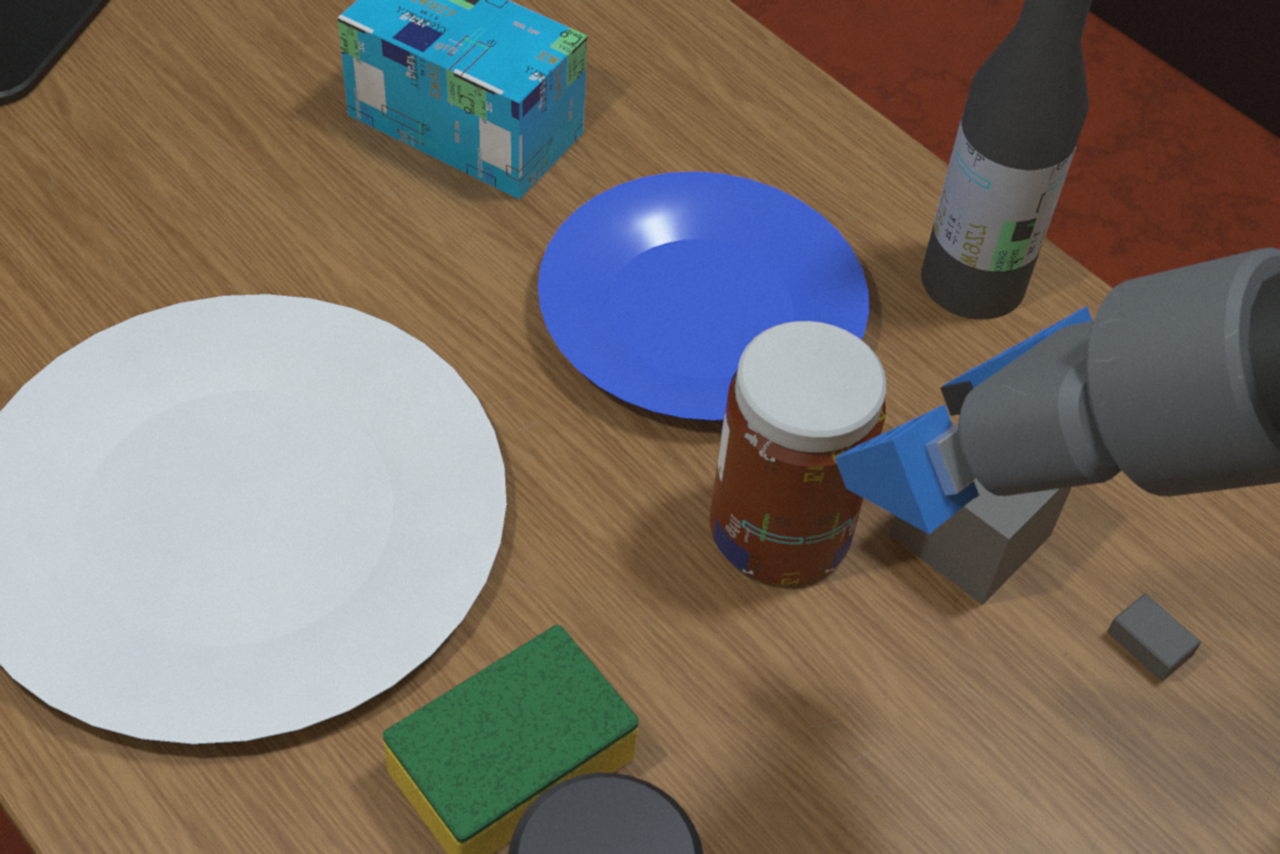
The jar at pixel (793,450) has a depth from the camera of 76.6 cm.
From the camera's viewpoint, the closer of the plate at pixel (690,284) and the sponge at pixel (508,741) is the sponge.
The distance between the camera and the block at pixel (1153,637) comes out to 82.6 cm.
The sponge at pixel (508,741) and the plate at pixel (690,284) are 31.4 cm apart.
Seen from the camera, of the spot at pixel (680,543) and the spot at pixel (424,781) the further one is the spot at pixel (680,543).
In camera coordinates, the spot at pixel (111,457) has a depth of 87.1 cm.
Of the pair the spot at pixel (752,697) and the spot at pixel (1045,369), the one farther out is the spot at pixel (752,697).
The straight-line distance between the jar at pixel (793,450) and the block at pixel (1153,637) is 20.8 cm.
